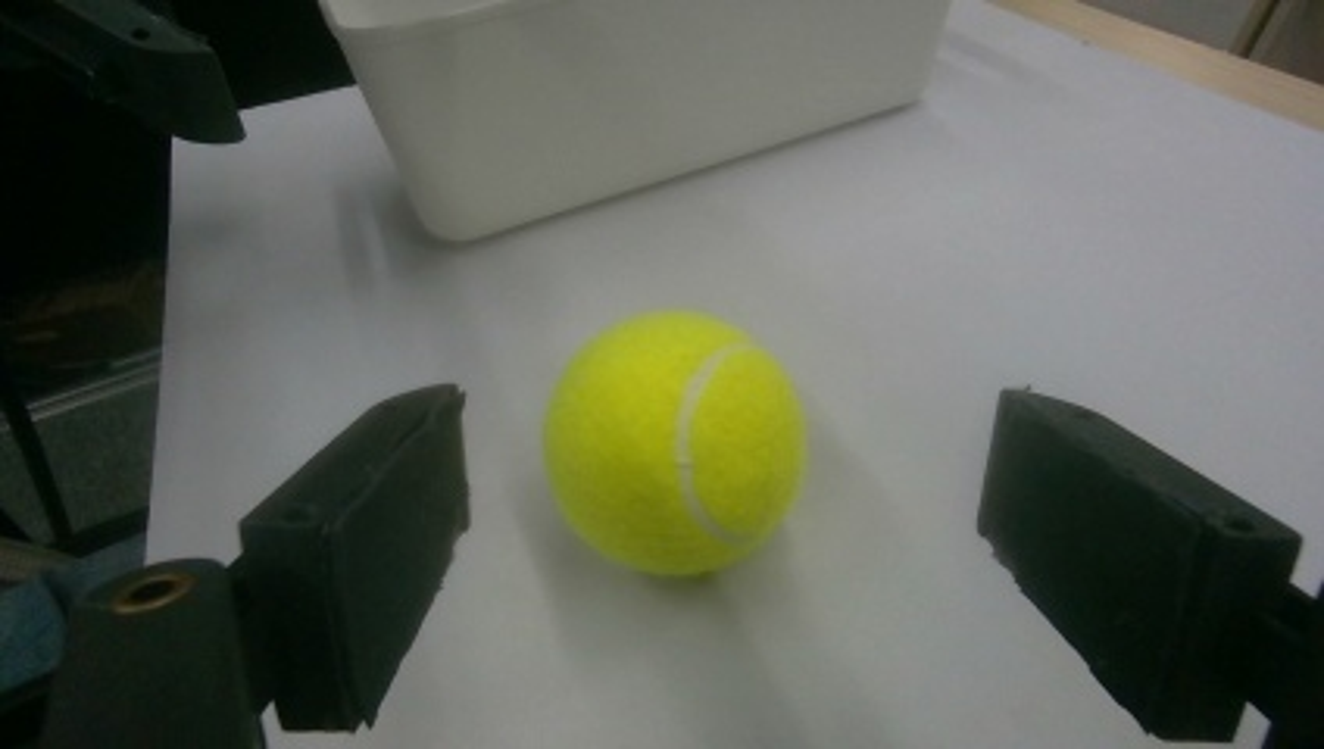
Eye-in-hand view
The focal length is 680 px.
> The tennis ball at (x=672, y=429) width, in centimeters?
6.2 cm
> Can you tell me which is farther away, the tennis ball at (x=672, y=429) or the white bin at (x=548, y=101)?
the white bin
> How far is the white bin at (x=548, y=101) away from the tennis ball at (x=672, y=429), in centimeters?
17.3 cm
